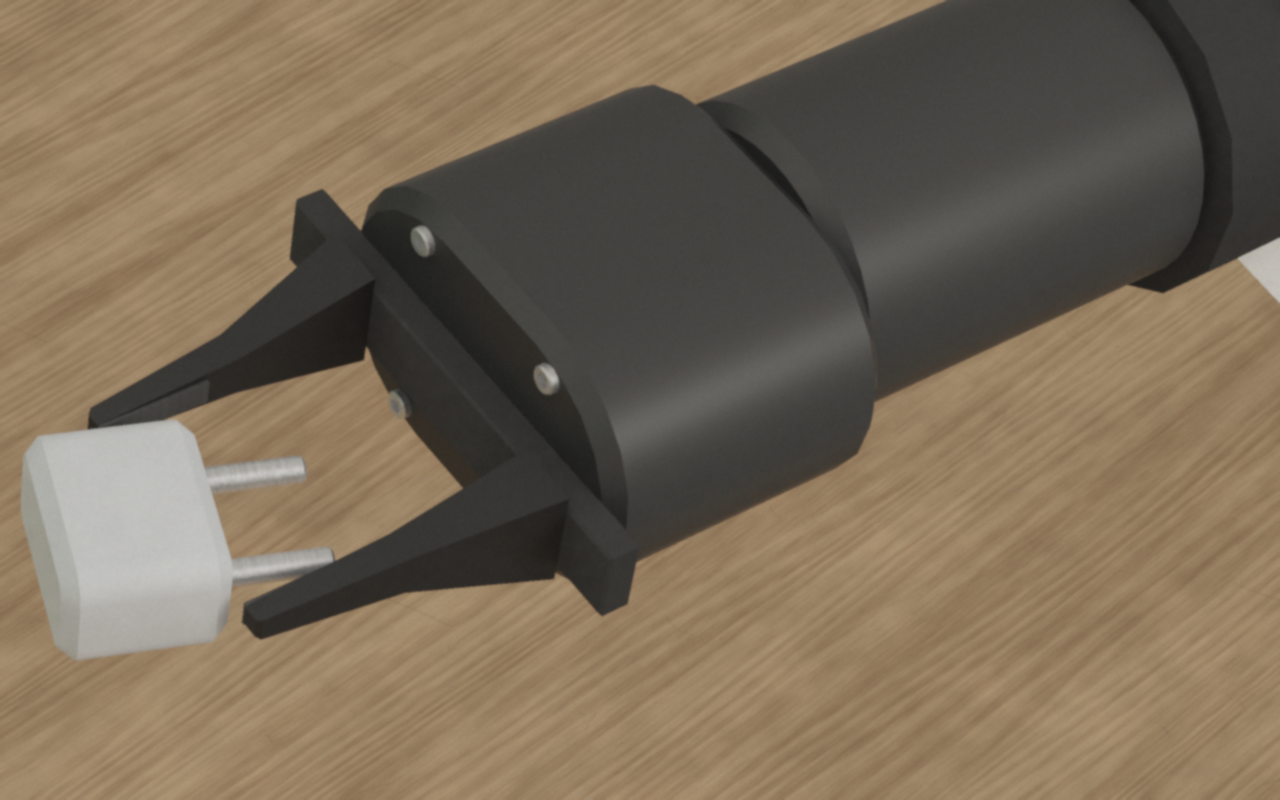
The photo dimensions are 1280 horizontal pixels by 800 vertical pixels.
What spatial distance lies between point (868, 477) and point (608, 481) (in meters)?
1.775

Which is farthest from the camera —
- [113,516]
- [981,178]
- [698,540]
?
[698,540]

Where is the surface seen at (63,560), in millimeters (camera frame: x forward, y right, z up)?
(683, -86, -24)

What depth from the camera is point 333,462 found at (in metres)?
2.483

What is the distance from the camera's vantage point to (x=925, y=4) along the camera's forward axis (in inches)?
110.06

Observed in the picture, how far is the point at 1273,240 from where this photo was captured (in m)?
0.798

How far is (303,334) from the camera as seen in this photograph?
72.8cm

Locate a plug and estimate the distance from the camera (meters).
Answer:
(142,537), 0.686 meters

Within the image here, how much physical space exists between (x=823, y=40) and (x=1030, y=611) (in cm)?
50.3

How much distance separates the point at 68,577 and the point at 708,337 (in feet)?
0.353

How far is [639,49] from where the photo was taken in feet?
9.056

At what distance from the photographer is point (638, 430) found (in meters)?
0.705

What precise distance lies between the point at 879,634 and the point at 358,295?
167.1cm

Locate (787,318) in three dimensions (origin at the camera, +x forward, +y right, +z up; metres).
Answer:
(0.720, 0.023, 0.013)

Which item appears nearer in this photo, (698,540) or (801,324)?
(801,324)

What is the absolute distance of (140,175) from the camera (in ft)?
8.751

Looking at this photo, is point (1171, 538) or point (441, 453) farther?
point (1171, 538)

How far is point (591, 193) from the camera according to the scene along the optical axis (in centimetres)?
72.7
